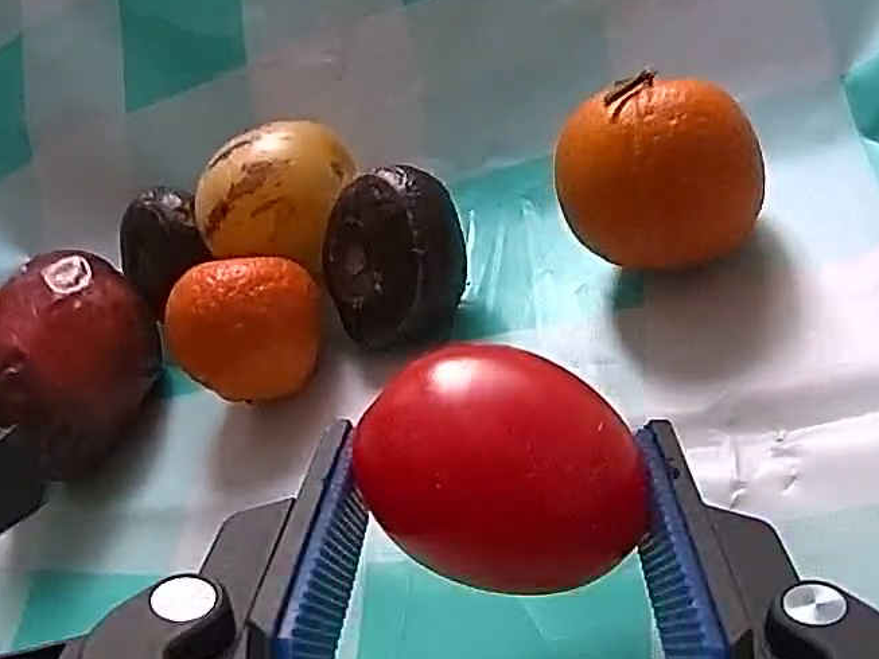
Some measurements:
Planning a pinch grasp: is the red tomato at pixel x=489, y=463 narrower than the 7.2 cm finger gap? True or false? True
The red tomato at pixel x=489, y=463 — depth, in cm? 9.8 cm
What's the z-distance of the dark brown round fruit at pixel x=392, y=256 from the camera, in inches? 7.4 in
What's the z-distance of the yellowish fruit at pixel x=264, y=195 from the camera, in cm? 20.3 cm
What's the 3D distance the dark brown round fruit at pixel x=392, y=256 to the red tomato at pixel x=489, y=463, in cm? 9.6 cm
